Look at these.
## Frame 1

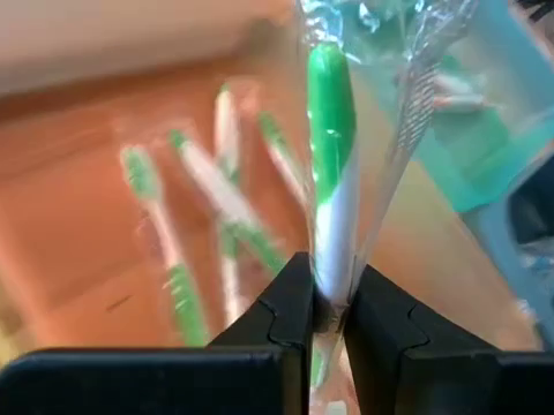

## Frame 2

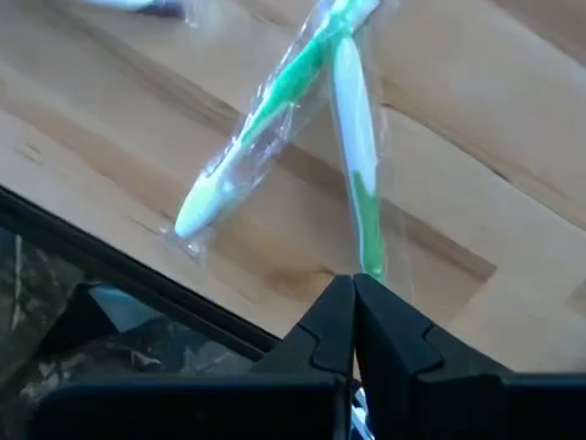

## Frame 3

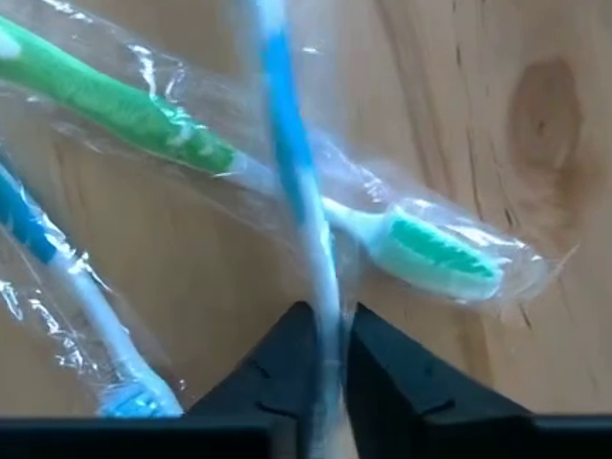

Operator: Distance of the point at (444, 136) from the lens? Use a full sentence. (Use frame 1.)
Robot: In camera coordinates, the point at (444, 136) has a depth of 341 millimeters.
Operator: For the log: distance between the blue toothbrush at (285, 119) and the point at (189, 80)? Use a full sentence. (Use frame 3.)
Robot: The vector from the blue toothbrush at (285, 119) to the point at (189, 80) has a length of 24 millimeters.
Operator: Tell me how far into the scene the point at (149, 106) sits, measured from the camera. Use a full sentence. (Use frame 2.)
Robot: The camera is separated from the point at (149, 106) by 179 millimeters.
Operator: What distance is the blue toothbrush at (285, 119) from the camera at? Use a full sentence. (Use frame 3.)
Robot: In camera coordinates, the blue toothbrush at (285, 119) has a depth of 99 millimeters.
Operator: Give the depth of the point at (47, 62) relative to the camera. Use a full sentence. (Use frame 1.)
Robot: The z-distance from the camera to the point at (47, 62) is 174 millimeters.
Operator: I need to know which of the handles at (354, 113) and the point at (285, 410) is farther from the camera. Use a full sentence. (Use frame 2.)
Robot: Depth comparison of the handles at (354, 113) and the point at (285, 410): the farther is the handles at (354, 113).
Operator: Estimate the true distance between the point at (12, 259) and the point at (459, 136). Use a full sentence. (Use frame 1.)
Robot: The Euclidean distance from the point at (12, 259) to the point at (459, 136) measures 358 millimeters.
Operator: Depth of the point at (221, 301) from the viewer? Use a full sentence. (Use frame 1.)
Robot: The point at (221, 301) lies at roughly 184 millimeters from the camera.
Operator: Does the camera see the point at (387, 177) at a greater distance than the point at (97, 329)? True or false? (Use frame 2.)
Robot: False
